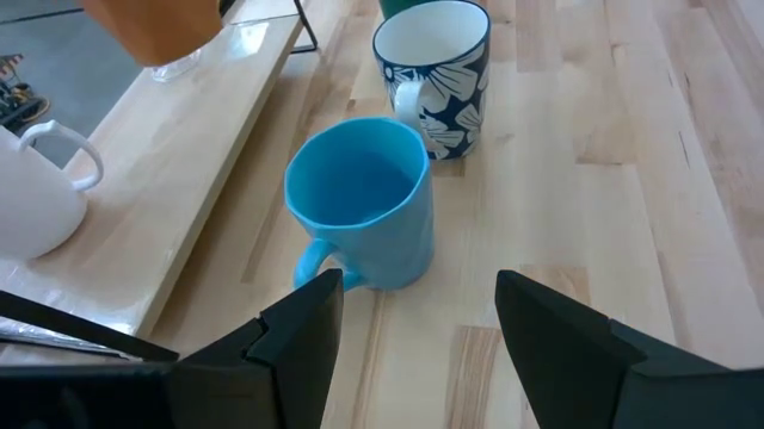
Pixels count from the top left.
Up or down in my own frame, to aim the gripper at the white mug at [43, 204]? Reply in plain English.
For pointing at the white mug at [43, 204], the required vertical shift in the gripper's frame is down.
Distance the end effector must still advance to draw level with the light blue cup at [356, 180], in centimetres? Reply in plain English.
For the fingertips to be even with the light blue cup at [356, 180], the arm must advance 18.1 centimetres.
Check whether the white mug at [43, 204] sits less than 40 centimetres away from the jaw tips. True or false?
True.
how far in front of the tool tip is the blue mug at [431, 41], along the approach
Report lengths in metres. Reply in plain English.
Projected onto the approach axis, the distance from the fingertips to the blue mug at [431, 41] comes to 0.242 metres.
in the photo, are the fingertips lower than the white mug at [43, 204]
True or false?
True.
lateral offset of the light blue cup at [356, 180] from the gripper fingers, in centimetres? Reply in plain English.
The lateral offset of the light blue cup at [356, 180] from the gripper fingertips is 3.2 centimetres left.
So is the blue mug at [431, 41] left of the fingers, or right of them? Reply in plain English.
To reach the blue mug at [431, 41], the hand has to go right.
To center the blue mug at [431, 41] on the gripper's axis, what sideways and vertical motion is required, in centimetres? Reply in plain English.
Aligning the claw with the blue mug at [431, 41] in the gripper's own frame takes 2.6 centimetres right and 8.4 centimetres up.
